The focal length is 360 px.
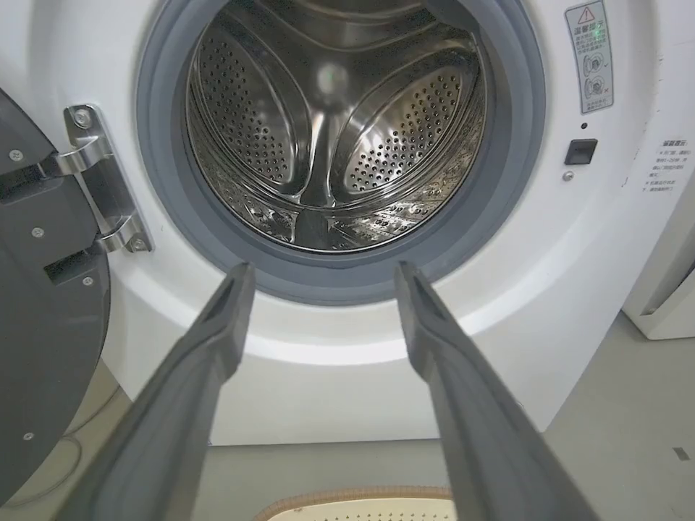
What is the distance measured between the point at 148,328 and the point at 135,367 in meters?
0.082

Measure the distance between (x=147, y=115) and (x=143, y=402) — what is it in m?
0.281

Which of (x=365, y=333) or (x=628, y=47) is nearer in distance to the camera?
(x=628, y=47)

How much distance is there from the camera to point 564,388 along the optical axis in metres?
0.497

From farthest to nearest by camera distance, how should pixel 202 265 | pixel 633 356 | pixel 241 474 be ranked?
pixel 633 356 > pixel 241 474 > pixel 202 265

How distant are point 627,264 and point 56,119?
0.532 meters

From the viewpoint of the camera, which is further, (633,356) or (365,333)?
(633,356)

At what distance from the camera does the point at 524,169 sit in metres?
0.314

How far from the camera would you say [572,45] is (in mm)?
258

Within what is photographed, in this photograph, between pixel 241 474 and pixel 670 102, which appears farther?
pixel 241 474

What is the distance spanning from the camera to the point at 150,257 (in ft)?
1.166

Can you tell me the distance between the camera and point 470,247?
36.1 centimetres

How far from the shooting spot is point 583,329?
41.8 cm

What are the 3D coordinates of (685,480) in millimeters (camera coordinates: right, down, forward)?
(511, 333, 534)

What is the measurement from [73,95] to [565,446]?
78.1cm

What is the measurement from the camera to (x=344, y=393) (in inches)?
18.86

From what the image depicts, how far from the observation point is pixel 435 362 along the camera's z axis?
0.242 ft

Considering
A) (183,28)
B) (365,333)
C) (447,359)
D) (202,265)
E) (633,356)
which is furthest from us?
(633,356)

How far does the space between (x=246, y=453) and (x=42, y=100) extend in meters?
0.554

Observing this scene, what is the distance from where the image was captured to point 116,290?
35.5 centimetres

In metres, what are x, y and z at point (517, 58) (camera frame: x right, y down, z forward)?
(0.124, -0.149, 0.259)

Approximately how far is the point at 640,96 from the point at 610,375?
60.1cm

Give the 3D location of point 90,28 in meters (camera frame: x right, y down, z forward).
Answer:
(-0.185, -0.167, 0.234)
